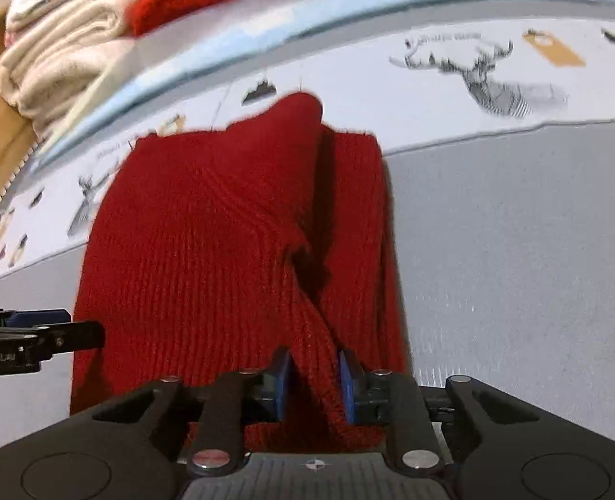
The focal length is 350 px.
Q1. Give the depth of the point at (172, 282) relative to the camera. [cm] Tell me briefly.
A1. The point at (172, 282) lies at roughly 21.1 centimetres from the camera.

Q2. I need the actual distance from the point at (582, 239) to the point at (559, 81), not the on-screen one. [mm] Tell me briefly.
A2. Between the point at (582, 239) and the point at (559, 81), the distance is 249 millimetres.

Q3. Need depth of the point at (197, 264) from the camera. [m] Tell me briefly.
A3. The camera is separated from the point at (197, 264) by 0.213 metres.

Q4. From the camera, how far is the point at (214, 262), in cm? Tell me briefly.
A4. The distance between the lens and the point at (214, 262) is 20.9 centimetres.

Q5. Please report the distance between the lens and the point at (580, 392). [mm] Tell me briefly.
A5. The range from the camera to the point at (580, 392) is 158 millimetres.

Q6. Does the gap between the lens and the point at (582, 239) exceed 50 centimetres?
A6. Nope

